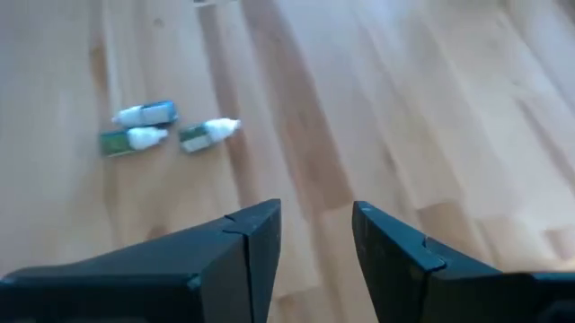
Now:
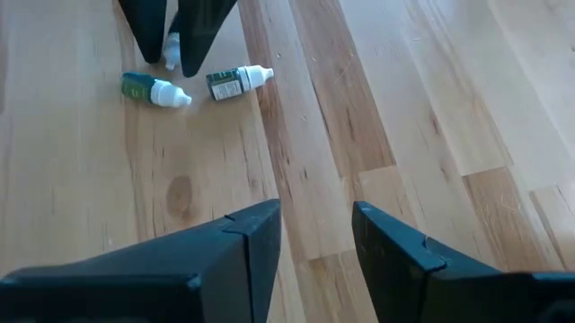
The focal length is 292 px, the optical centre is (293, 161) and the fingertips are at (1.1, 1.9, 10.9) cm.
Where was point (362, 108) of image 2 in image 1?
[323, 150]
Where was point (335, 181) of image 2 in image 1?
[300, 223]
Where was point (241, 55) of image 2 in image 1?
[210, 110]
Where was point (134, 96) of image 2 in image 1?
[113, 149]
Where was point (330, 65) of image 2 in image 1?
[293, 112]
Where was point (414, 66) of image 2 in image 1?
[370, 106]
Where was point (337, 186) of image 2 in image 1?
[301, 227]
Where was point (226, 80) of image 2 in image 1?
[196, 135]
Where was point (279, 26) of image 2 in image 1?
[246, 78]
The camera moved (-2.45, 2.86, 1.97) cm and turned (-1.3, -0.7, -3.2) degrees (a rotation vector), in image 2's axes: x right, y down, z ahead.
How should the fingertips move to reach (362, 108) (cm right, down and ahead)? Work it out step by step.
Same point in image 1: (323, 150)
Lens distortion: small
Corrected for the turn = (323, 150) rotated by (1.3, 0.7, 3.2) degrees = (327, 145)
Shift in y = 145 - 108 = 37 px
Pixels from centre = 145 - 161 = -16 px
Depth = (focal length * move down - pixels from centre * move ahead) / shift = (292 * 2.86 - (-16) * 1.97) / 37 = (835.12 - (-31.52)) / 37 = 866.64 / 37 = 23.4 cm
Right of the camera = (x - centre x) * depth / focal length = (362 - 293) * 23.4 / 292 = 5.5 cm
Down from the camera = (y - centre y) * depth / focal length = (108 - 161) * 23.4 / 292 = -4.2 cm
From the fingertips = (right, down, depth) - fingertips = (5.5, -4.2, 23.4) - (1.1, 1.9, 10.9) = (4.4, -6.1, 12.5) cm
Between the fingers? no
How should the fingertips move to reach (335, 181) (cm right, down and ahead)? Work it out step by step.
Same point in image 1: (300, 223)
Lens distortion: small
Corrected for the turn = (300, 223) rotated by (1.3, 0.7, 3.2) degrees = (300, 217)
Shift in y = 217 - 181 = 36 px
Pixels from centre = 217 - 161 = 56 px
Depth = (focal length * move down - pixels from centre * move ahead) / shift = (292 * 2.86 - 56 * 1.97) / 36 = (835.12 - 110.32) / 36 = 724.8 / 36 = 20.1 cm
Right of the camera = (x - centre x) * depth / focal length = (335 - 293) * 20.1 / 292 = 2.9 cm
Down from the camera = (y - centre y) * depth / focal length = (181 - 161) * 20.1 / 292 = 1.4 cm
From the fingertips = (right, down, depth) - fingertips = (2.9, 1.4, 20.1) - (1.1, 1.9, 10.9) = (1.8, -0.5, 9.2) cm
Between the fingers? no
